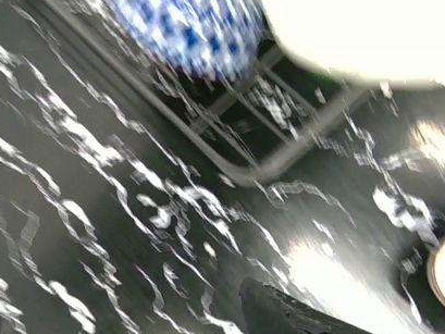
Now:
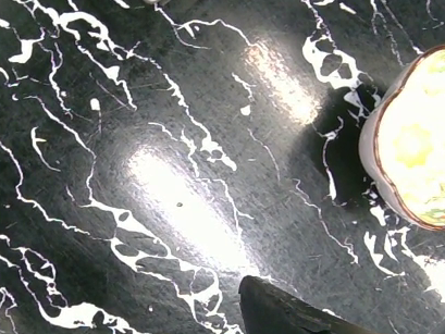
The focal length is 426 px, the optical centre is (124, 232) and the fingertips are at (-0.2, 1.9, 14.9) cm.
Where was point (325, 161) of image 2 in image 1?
[405, 286]
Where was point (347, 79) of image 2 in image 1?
[422, 223]
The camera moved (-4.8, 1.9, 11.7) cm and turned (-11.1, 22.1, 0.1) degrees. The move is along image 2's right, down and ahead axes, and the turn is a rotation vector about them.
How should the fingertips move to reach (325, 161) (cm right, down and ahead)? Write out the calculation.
In image 1: (405, 286)
Lens distortion: small
Corrected for the turn = (405, 286) rotated by (11.1, -22.1, -0.1) degrees = (208, 200)
Disparity in x = 208 - 325 = -117 px
Pixels from centre = 208 - 124 = 84 px
Depth = (focal length · move right - pixels from centre · move ahead) / disparity = (426 · (-4.8) - 84 · 11.7) / (-117) = (-2044.8 - 982.8) / (-117) = -3027.6 / (-117) = 25.9 cm
Right of the camera = (x - centre x) · depth / focal length = (325 - 124) · 25.9 / 426 = 12.2 cm
Down from the camera = (y - centre y) · depth / focal length = (161 - 232) · 25.9 / 426 = -4.3 cm
From the fingertips = (right, down, depth) - fingertips = (12.2, -4.3, 25.9) - (-0.2, 1.9, 14.9) = (12.4, -6.2, 11.0) cm
Is that point where the fingertips would close? no
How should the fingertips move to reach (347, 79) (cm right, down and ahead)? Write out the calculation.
In image 1: (422, 223)
Lens distortion: small
Corrected for the turn = (422, 223) rotated by (11.1, -22.1, -0.1) degrees = (225, 146)
Disparity in x = 225 - 347 = -122 px
Pixels from centre = 225 - 124 = 101 px
Depth = (focal length · move right - pixels from centre · move ahead) / disparity = (426 · (-4.8) - 101 · 11.7) / (-122) = (-2044.8 - 1181.7) / (-122) = -3226.5 / (-122) = 26.4 cm
Right of the camera ≈ 14.0 cm
Down from the camera ≈ -9.6 cm
From the fingertips = (right, down, depth) - fingertips = (14.0, -9.6, 26.4) - (-0.2, 1.9, 14.9) = (14.2, -11.5, 11.5) cm
Is that point where the fingertips would close? no
